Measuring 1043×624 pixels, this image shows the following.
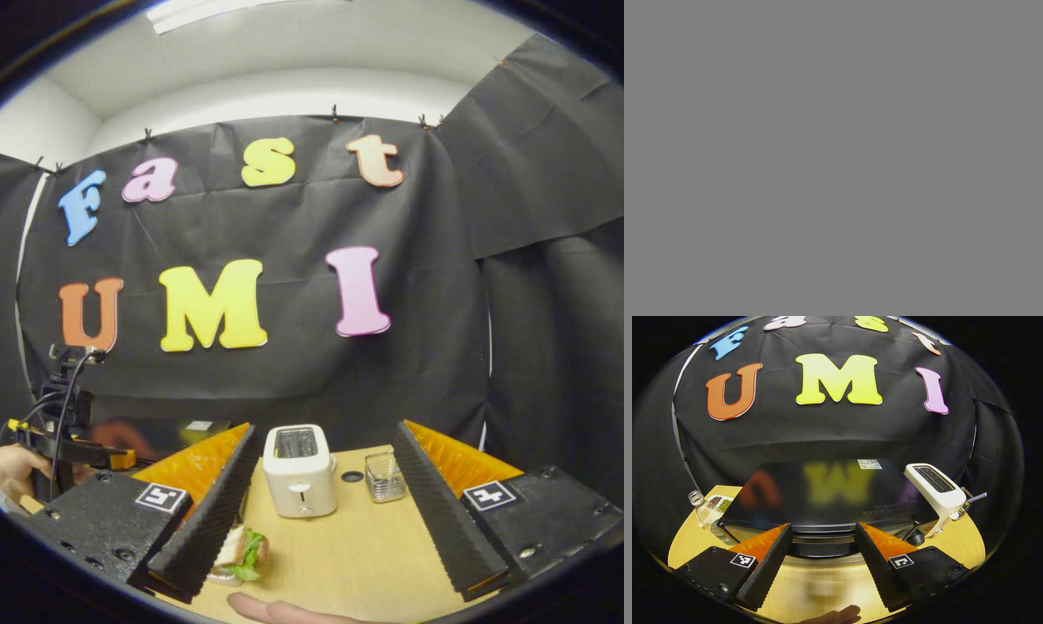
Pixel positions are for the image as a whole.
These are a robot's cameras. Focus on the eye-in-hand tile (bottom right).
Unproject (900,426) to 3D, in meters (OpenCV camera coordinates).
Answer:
(0.255, -0.195, 0.484)

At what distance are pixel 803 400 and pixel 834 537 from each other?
1.545 ft

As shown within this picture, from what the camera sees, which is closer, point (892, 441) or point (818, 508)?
point (818, 508)

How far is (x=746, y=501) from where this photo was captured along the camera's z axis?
0.16 m

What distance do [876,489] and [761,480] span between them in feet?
0.64

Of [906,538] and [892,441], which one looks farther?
[892,441]

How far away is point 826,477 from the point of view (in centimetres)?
22.6

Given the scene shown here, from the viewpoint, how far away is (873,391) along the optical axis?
416 mm

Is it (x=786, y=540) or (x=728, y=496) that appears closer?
(x=786, y=540)

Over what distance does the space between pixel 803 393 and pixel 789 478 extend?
37.2cm

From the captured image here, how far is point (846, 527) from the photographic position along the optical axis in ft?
0.45

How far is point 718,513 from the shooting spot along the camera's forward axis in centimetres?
30.1

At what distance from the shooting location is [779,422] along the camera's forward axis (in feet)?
1.44

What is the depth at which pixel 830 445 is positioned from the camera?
496 millimetres

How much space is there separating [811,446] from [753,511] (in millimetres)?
380

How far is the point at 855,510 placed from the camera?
0.16 m

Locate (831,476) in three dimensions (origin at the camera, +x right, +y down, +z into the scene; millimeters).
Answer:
(-10, 13, 229)
